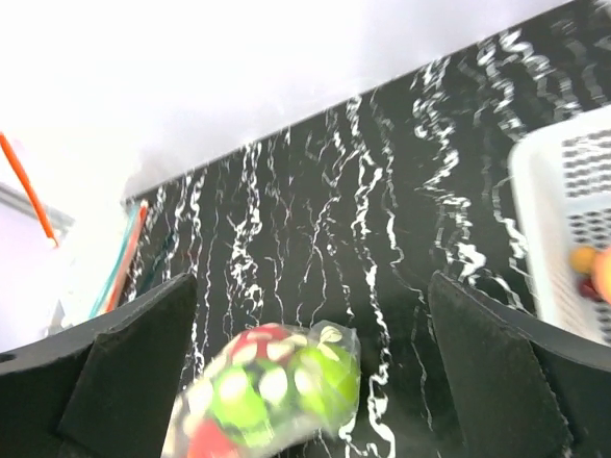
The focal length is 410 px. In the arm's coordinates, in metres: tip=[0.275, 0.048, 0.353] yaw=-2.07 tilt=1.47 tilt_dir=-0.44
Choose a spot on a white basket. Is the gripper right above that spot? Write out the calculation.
White basket: pixel (577, 169)
Where the gripper would land: (484, 418)
Gap right in the image ≈ 0.148 m
Gap up in the image ≈ 0.208 m
Image right, in the arm's axes = (cos(yaw), sin(yaw)) = (cos(-2.07), sin(-2.07)) = (-0.479, -0.878)
Image up, in the arm's axes = (-sin(yaw), cos(yaw)) = (0.878, -0.479)
Move = gap right * image right + gap up * image up = 0.148 * (-0.479, -0.878) + 0.208 * (0.878, -0.479) = (0.112, -0.230) m
Goal = tip + move = (0.275, 0.048) + (0.112, -0.230) = (0.387, -0.182) m
Length of the move = sqrt(0.112^2 + (-0.230)^2) = 0.256 m
Lined up (within 0.02 m)? 0.256 >= 0.02, so no
